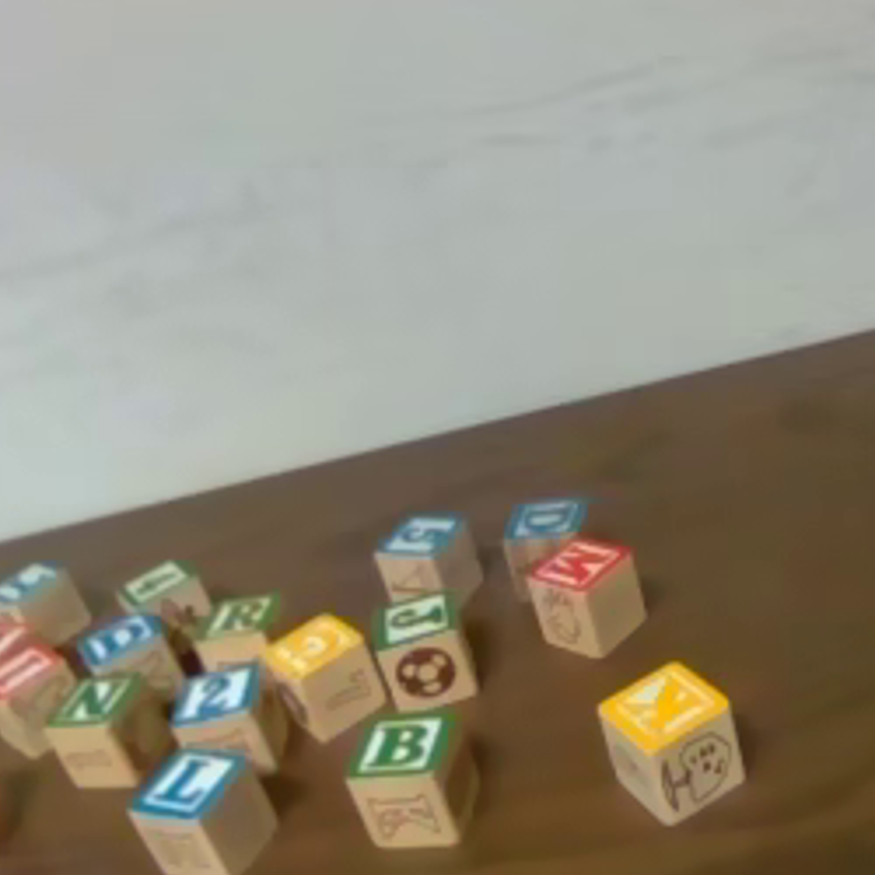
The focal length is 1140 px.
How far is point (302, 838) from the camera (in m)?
0.370
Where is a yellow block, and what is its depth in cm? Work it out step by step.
Pixel: (673, 698)
Edges: (624, 729), (706, 682)
Size in pixels = sqrt((706 - 624)**2 + (729 - 682)**2) = 95 px
Real size ~ 2.8 cm
Depth = focal length * real size / size in pixels = 1140 * 2.8 / 95 = 33.6 cm
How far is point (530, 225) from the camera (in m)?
0.569
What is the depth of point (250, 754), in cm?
39.7
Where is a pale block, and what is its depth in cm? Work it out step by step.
Pixel: (586, 596)
Edges: (573, 540), (602, 655)
Size in pixels = sqrt((602 - 573)**2 + (655 - 540)**2) = 119 px
Real size ~ 4.3 cm
Depth = focal length * real size / size in pixels = 1140 * 4.3 / 119 = 41.2 cm
